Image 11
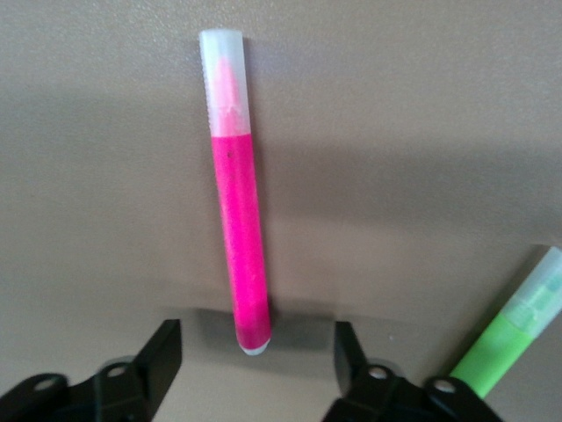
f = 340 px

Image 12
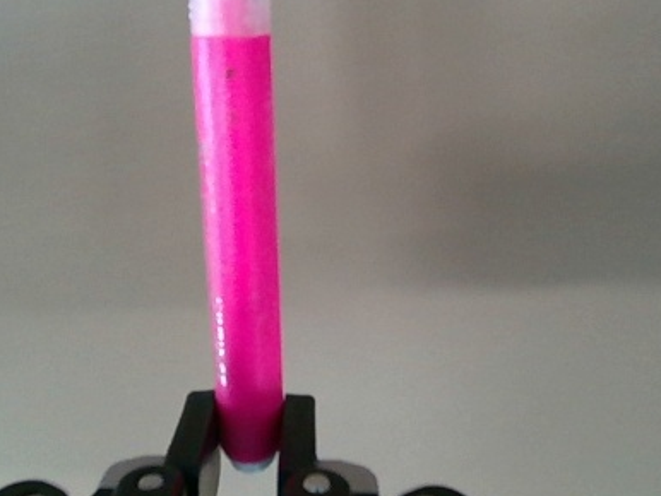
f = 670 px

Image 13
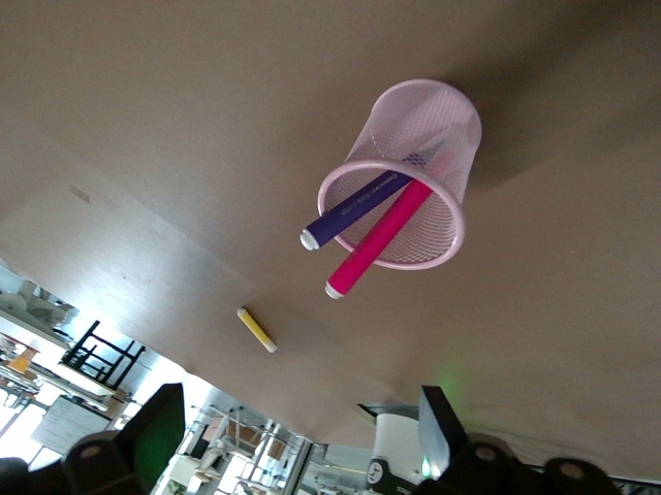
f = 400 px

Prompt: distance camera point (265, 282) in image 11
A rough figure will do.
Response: The depth of point (265, 282) in image 11 is 6 in.

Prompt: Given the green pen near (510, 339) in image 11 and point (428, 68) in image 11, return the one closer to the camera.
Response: The green pen near (510, 339) in image 11 and point (428, 68) in image 11 differ in depth, and the closer of them is point (428, 68) in image 11.

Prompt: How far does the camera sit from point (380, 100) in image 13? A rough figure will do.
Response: Point (380, 100) in image 13 lies at roughly 11 in from the camera.

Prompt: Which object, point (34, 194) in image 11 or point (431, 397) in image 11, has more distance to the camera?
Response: Checking point (34, 194) in image 11 against point (431, 397) in image 11, the farther from the camera turns out to be point (34, 194) in image 11.

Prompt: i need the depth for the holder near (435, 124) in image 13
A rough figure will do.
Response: The depth of the holder near (435, 124) in image 13 is 10 in.

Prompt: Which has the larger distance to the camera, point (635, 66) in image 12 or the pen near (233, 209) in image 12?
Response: Depth comparison of point (635, 66) in image 12 and the pen near (233, 209) in image 12: the farther is point (635, 66) in image 12.

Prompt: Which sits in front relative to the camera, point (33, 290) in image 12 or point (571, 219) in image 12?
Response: When point (33, 290) in image 12 and point (571, 219) in image 12 are compared by distance to the camera, the closer is point (571, 219) in image 12.

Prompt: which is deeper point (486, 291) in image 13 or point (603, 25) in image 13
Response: Between point (603, 25) in image 13 and point (486, 291) in image 13, the one that lies farther from the camera is point (486, 291) in image 13.

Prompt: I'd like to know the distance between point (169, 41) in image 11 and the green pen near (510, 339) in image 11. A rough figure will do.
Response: distance from point (169, 41) in image 11 to the green pen near (510, 339) in image 11 is roughly 7 in

